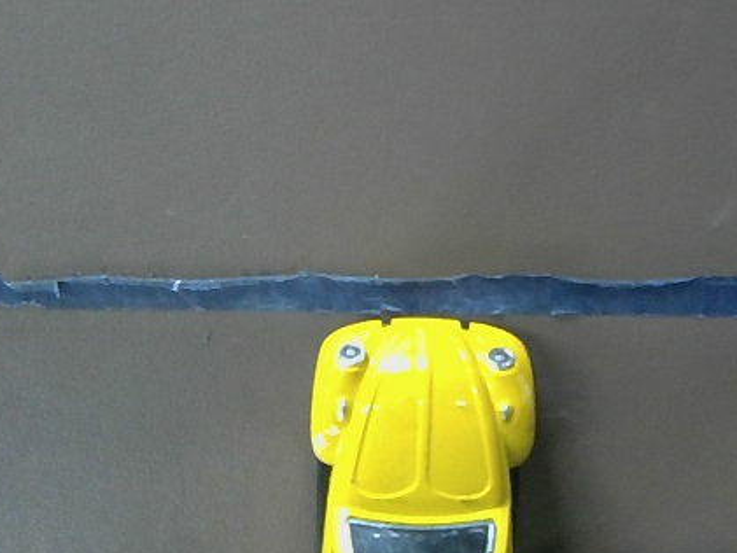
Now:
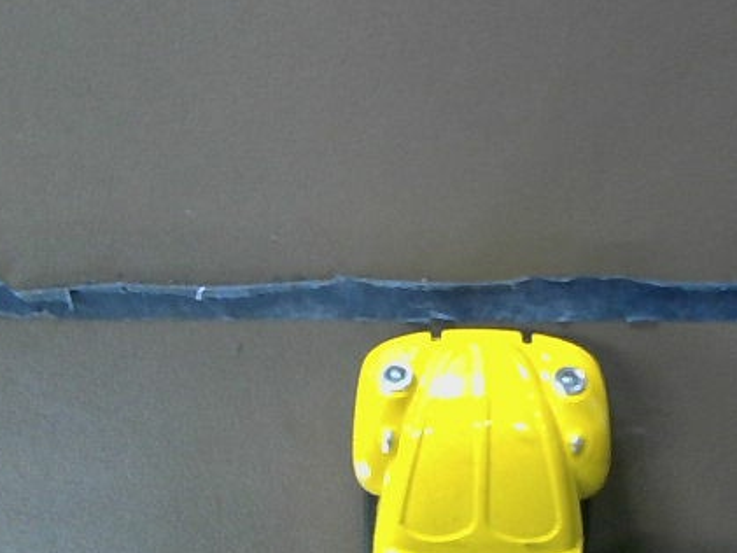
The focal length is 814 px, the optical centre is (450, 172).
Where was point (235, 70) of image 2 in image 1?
[217, 88]
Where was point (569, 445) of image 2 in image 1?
[500, 413]
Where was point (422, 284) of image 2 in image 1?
[375, 279]
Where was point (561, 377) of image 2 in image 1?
[493, 355]
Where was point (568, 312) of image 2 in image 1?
[501, 306]
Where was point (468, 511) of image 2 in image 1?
[411, 471]
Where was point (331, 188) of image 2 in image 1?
[297, 192]
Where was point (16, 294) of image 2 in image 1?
[7, 285]
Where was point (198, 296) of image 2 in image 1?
[174, 288]
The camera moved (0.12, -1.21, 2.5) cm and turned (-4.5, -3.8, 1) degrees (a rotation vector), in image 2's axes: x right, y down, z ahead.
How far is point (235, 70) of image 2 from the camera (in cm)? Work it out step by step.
In image 1: (217, 88)
Lens distortion: small
Corrected for the turn = (217, 88) rotated by (4.5, 3.8, -1) degrees = (270, 28)
Shift in y = 28 - 70 = -42 px
Pixels from centre = 28 - 172 = -144 px
Depth = (focal length * move down - pixels from centre * move ahead) / shift = (814 * (-1.21) - (-144) * 2.5) / (-42) = (-984.94 - (-360)) / (-42) = -624.94 / (-42) = 14.9 cm
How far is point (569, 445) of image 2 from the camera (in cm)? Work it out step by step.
In image 1: (500, 413)
Lens distortion: small
Corrected for the turn = (500, 413) rotated by (4.5, 3.8, -1) degrees = (557, 345)
Shift in y = 345 - 445 = -100 px
Pixels from centre = 345 - 172 = 173 px
Depth = (focal length * move down - pixels from centre * move ahead) / shift = (814 * (-1.21) - 173 * 2.5) / (-100) = (-984.94 - 432.5) / (-100) = -1417.44 / (-100) = 14.2 cm
